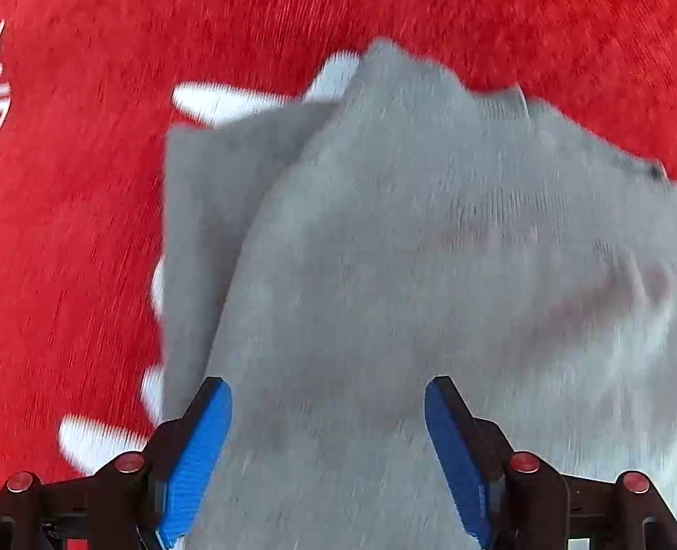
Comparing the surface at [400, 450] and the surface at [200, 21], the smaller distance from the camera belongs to the surface at [400, 450].
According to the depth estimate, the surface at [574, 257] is 0.195 m from the camera.
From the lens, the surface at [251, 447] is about 0.142 m away.
